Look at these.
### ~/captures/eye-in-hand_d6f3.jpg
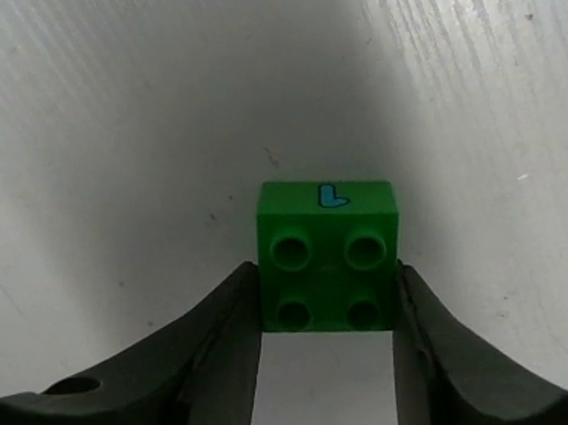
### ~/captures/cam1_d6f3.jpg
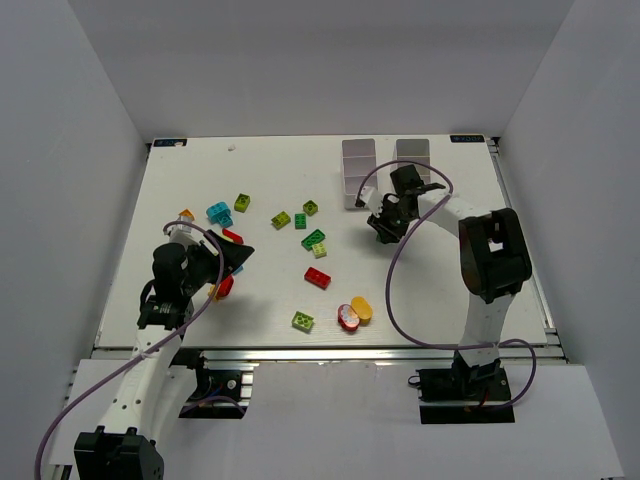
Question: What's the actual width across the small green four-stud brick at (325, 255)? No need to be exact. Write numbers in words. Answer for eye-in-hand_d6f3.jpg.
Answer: three centimetres

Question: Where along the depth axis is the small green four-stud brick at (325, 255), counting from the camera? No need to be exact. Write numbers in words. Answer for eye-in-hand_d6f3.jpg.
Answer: thirteen centimetres

